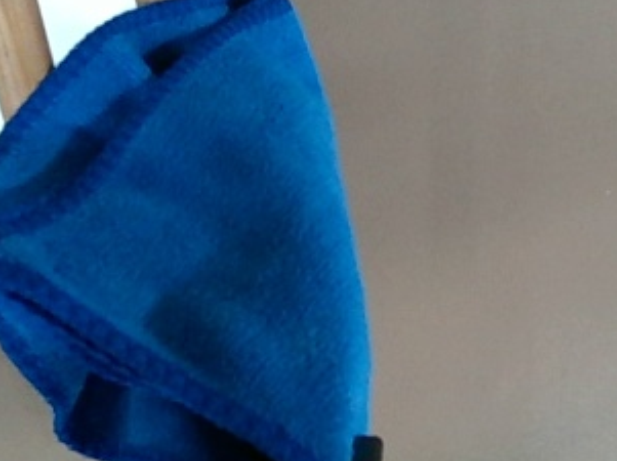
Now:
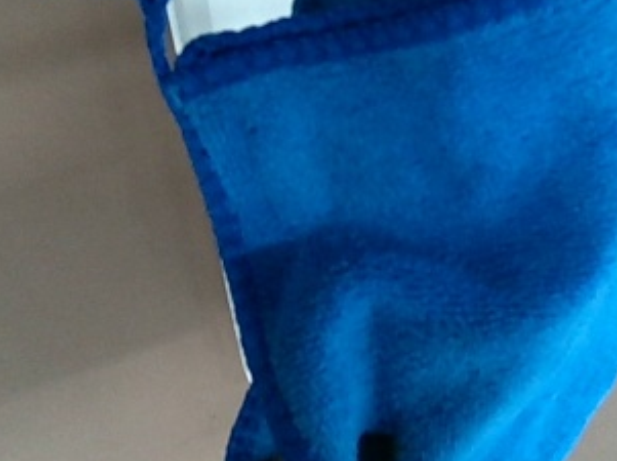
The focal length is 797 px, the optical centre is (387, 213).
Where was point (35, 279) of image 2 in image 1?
out of view
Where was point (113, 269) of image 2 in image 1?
out of view
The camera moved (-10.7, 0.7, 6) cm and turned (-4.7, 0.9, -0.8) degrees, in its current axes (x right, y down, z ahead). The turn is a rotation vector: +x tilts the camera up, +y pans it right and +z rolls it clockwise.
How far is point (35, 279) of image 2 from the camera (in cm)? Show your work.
Match in image 1: out of view, so can't triangulate
Estimated depth ≈ 27.5 cm
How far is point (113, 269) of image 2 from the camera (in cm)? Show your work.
Match in image 1: out of view, so can't triangulate
Estimated depth ≈ 28.6 cm
